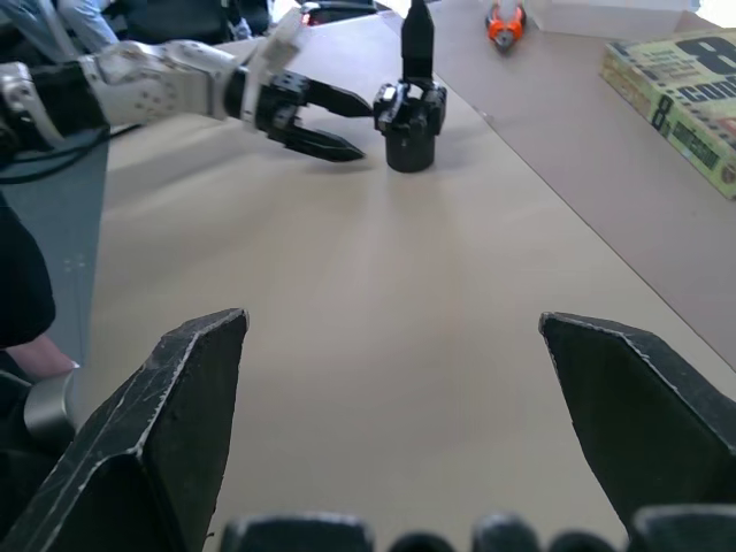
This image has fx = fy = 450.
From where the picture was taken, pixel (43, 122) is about 36 centimeters away.
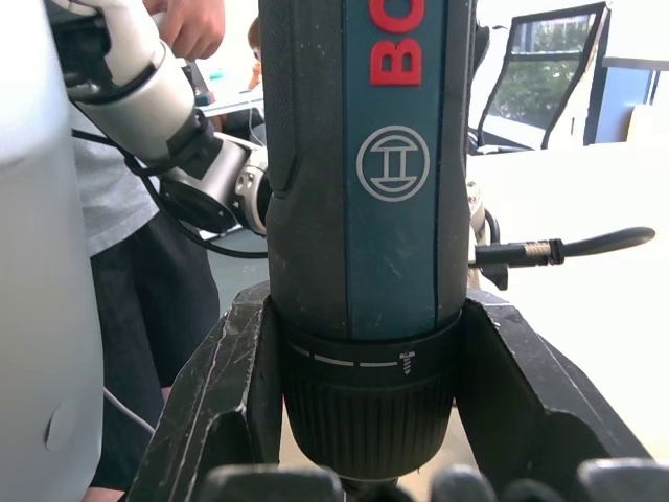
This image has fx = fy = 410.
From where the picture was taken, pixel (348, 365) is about 7 centimeters away.
